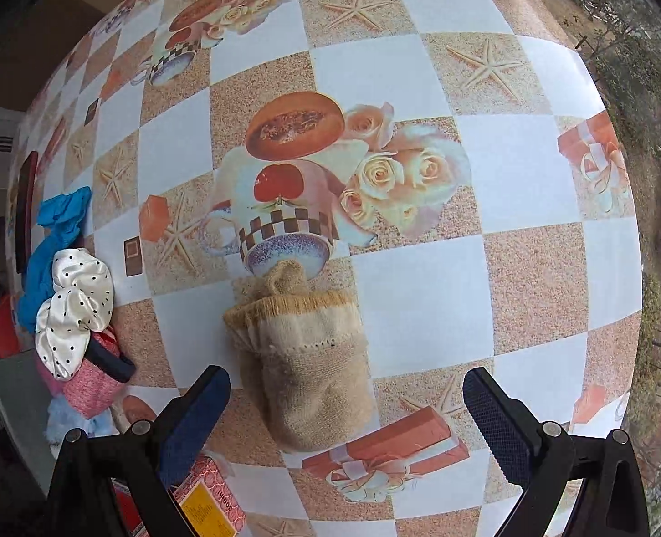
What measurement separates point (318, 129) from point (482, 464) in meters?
0.220

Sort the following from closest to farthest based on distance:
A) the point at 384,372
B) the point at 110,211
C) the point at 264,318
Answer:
the point at 264,318 < the point at 384,372 < the point at 110,211

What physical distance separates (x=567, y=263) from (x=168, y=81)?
0.282 m

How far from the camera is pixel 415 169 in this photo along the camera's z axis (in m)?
0.125

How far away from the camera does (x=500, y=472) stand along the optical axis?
123 mm

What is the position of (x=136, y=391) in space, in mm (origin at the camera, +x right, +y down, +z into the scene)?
(-157, 94, 169)

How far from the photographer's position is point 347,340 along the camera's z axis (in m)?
0.121

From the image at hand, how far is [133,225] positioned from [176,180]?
0.048 meters

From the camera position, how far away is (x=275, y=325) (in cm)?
11.0

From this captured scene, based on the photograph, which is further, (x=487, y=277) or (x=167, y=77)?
(x=167, y=77)

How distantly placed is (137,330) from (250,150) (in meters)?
0.145

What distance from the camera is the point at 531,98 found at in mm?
107

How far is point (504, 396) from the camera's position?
0.075 m

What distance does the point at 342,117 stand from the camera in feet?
0.424

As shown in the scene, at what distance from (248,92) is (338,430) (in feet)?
0.622

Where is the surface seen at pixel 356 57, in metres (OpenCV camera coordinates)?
(0.013, -0.119, 0.125)

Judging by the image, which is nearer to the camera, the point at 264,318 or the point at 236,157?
the point at 264,318

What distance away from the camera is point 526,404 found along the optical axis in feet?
0.391

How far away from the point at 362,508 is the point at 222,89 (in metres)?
0.294

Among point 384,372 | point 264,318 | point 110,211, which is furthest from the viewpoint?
point 110,211

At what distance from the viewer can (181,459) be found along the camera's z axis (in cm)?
6.2

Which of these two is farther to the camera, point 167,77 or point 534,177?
point 167,77

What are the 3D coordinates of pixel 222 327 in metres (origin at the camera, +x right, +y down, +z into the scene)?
(-0.061, 0.033, 0.148)
